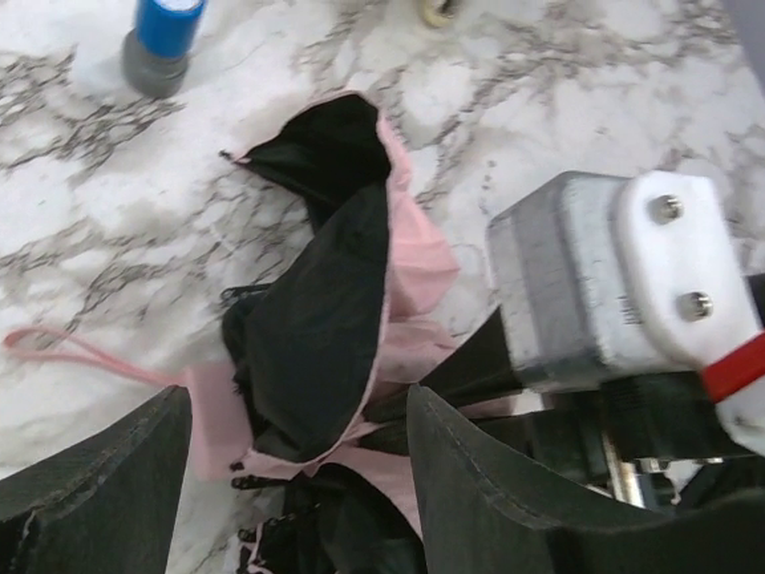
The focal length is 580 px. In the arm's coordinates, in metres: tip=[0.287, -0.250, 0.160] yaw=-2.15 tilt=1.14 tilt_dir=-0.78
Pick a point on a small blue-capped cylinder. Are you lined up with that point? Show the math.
Small blue-capped cylinder: pixel (169, 39)
Going straight down, the gripper lands at: (186, 426)
Error right in the image ~ -0.027 m
Error up in the image ~ 0.167 m
Image right, in the arm's axes = (cos(yaw), sin(yaw)) = (cos(-2.15), sin(-2.15)) = (-0.547, -0.837)
Image up, in the arm's axes = (-sin(yaw), cos(yaw)) = (0.837, -0.547)
Move = error right * image right + error up * image up = -0.027 * (-0.547, -0.837) + 0.167 * (0.837, -0.547) = (0.155, -0.069) m
New position = tip + move = (0.287, -0.250) + (0.155, -0.069) = (0.442, -0.319) m
Length of the move = sqrt(0.155**2 + (-0.069)**2) = 0.170 m
Lined up (within 0.02 m)? 0.170 >= 0.02, so no
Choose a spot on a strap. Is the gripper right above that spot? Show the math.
Strap: pixel (94, 358)
Going straight down, the gripper lands at: (186, 426)
Error right in the image ~ -0.044 m
Error up in the image ~ 0.030 m
Image right, in the arm's axes = (cos(yaw), sin(yaw)) = (cos(-2.15), sin(-2.15)) = (-0.547, -0.837)
Image up, in the arm's axes = (-sin(yaw), cos(yaw)) = (0.837, -0.547)
Move = error right * image right + error up * image up = -0.044 * (-0.547, -0.837) + 0.030 * (0.837, -0.547) = (0.049, 0.020) m
New position = tip + move = (0.287, -0.250) + (0.049, 0.020) = (0.336, -0.230) m
Length of the move = sqrt(0.049**2 + 0.020**2) = 0.053 m
Lined up (within 0.02 m)? 0.053 >= 0.02, so no
